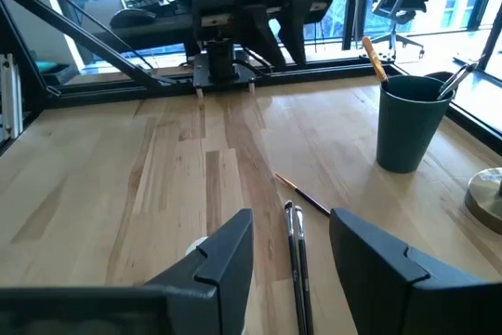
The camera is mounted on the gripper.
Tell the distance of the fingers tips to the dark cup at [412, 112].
0.280 m
